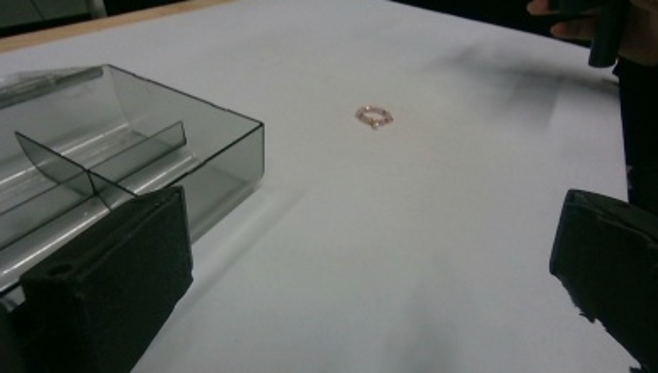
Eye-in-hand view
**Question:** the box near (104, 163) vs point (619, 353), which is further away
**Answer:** The box near (104, 163)

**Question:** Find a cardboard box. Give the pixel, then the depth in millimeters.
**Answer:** Cardboard box not visible

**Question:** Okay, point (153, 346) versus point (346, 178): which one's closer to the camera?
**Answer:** Point (153, 346)

